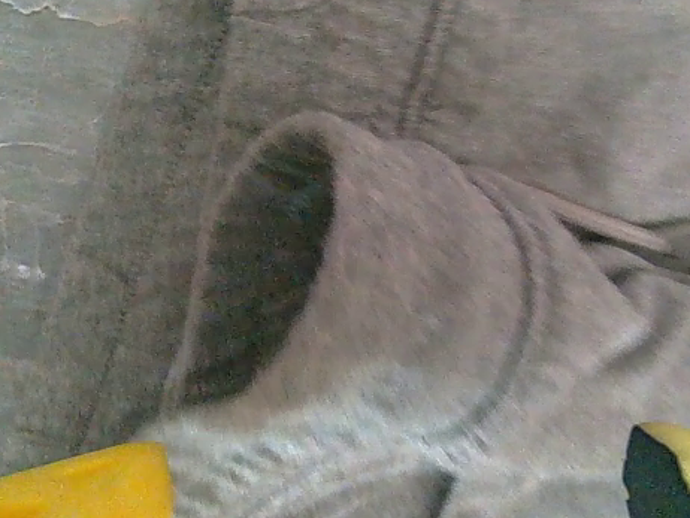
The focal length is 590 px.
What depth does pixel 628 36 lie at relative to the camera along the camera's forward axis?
16.3cm

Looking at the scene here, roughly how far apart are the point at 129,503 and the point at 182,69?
0.337 feet

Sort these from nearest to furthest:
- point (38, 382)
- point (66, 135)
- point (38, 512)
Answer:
point (38, 512) → point (66, 135) → point (38, 382)

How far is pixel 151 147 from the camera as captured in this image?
0.153 m

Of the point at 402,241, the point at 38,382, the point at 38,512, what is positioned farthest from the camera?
the point at 38,382

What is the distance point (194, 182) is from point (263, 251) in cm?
3.1

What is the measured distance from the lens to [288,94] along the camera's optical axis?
15.1cm

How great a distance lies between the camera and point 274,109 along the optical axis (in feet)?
0.496

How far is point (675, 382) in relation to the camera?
14.8 centimetres

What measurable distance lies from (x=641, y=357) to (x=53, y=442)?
16.8cm

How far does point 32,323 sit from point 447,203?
0.117m

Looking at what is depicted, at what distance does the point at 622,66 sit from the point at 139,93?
134 mm

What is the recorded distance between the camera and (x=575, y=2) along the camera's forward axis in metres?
0.157

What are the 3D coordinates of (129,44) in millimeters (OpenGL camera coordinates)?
(-52, 52, -143)

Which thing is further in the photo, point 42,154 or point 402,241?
point 42,154

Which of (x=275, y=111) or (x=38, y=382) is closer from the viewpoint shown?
(x=275, y=111)

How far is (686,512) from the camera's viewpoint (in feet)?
0.237

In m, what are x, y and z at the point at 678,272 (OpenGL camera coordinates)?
(0.110, -0.004, -0.185)

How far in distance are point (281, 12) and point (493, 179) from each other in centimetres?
6.8

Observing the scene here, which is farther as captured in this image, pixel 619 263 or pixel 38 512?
pixel 619 263

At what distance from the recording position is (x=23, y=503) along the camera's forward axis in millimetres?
75

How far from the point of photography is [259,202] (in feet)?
0.457

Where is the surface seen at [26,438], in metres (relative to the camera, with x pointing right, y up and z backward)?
(-0.092, -0.052, -0.178)
